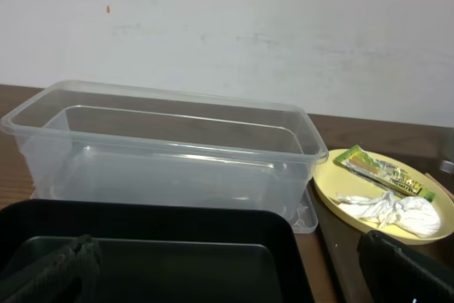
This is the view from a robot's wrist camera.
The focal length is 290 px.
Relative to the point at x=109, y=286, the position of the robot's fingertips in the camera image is higher.
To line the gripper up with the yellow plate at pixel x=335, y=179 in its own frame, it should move 16.1 centimetres right and 15.6 centimetres down.
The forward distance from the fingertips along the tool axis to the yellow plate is 29.0 centimetres.
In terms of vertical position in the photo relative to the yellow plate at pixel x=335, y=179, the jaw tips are further down.
